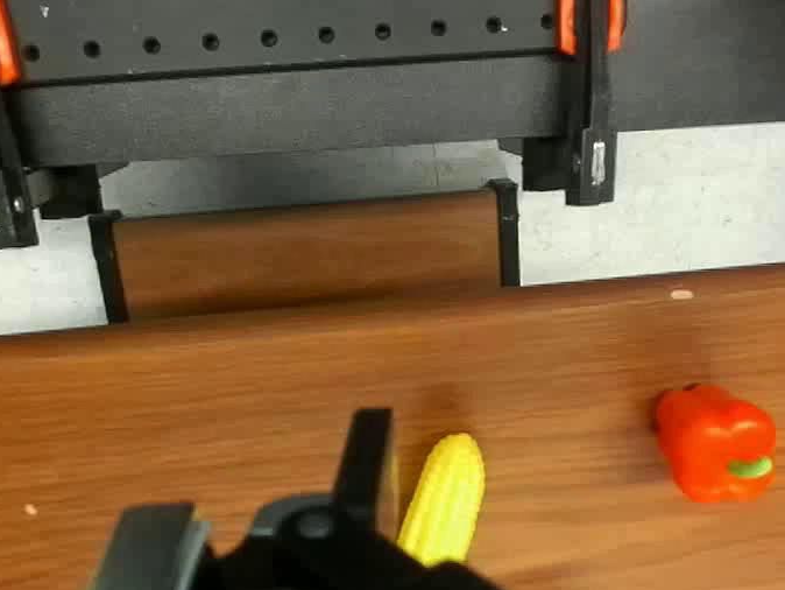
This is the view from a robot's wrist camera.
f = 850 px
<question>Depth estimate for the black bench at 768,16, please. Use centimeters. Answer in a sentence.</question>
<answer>From where the picture was taken, the black bench at 768,16 is about 44 cm away.</answer>
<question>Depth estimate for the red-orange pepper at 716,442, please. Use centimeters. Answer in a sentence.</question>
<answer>From where the picture was taken, the red-orange pepper at 716,442 is about 38 cm away.</answer>
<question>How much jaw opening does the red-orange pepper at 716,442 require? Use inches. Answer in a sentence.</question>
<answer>From the image, the width of the red-orange pepper at 716,442 is estimated at 2 in.</answer>
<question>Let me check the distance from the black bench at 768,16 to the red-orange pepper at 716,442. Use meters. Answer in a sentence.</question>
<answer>The straight-line distance between the black bench at 768,16 and the red-orange pepper at 716,442 is 0.22 m.</answer>
